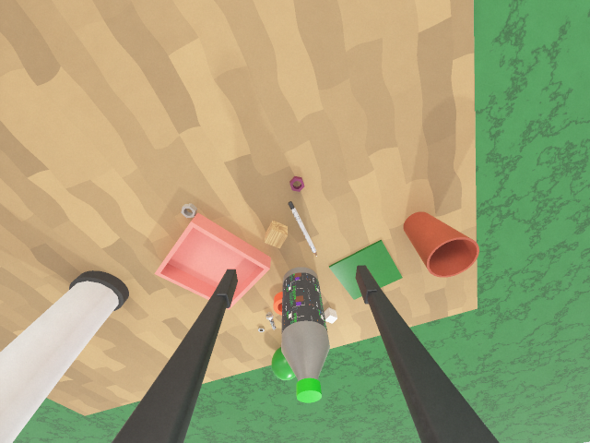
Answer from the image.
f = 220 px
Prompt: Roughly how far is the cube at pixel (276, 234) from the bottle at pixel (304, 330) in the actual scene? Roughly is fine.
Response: Around 6 inches

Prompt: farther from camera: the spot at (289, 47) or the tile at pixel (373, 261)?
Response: The tile at pixel (373, 261)

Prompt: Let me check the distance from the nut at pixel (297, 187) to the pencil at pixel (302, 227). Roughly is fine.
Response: Around 3 inches

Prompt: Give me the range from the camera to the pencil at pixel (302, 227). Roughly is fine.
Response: Around 14 inches

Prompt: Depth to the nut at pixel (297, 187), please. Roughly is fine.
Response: Around 13 inches

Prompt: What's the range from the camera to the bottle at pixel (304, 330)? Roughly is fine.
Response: Around 12 inches

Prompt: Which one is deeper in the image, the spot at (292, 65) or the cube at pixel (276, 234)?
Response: The cube at pixel (276, 234)

